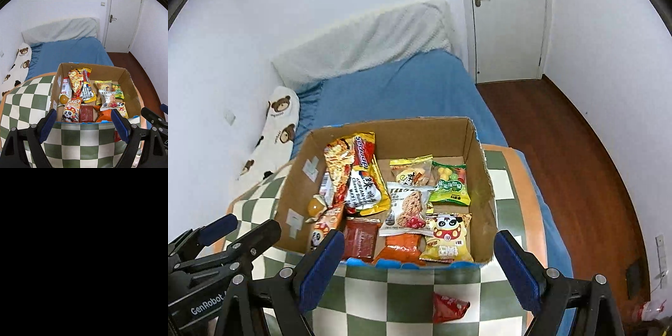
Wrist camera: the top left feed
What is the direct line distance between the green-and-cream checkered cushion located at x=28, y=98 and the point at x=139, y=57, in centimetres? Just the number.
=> 227.5
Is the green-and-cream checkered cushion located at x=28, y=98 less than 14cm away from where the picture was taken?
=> No
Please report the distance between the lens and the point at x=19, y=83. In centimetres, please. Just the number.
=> 73.7
